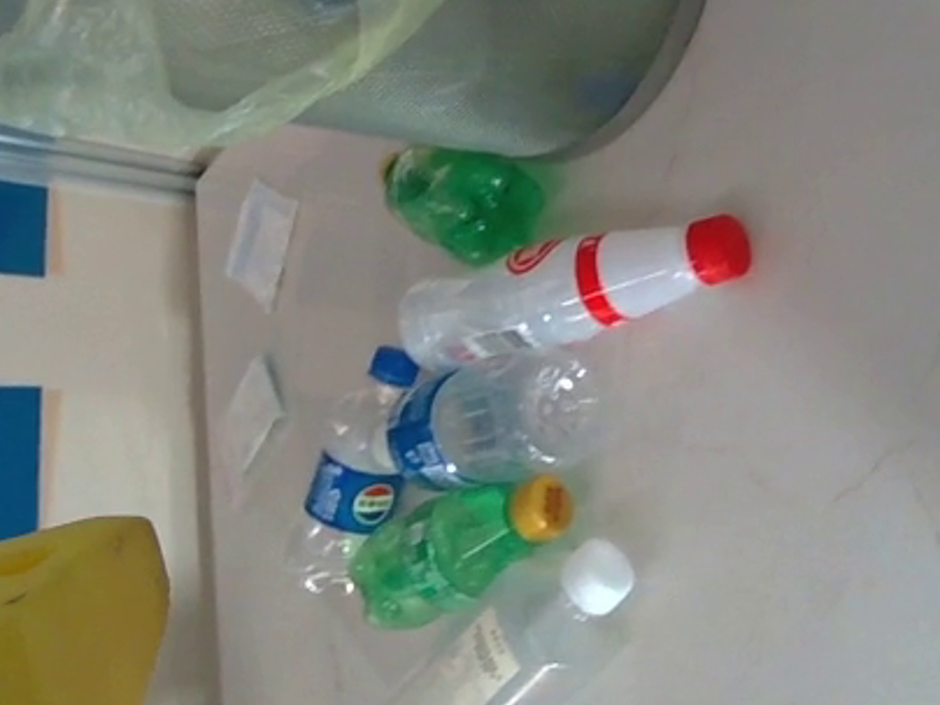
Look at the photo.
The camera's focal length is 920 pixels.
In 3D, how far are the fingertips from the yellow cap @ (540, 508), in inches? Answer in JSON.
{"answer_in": 14.3}
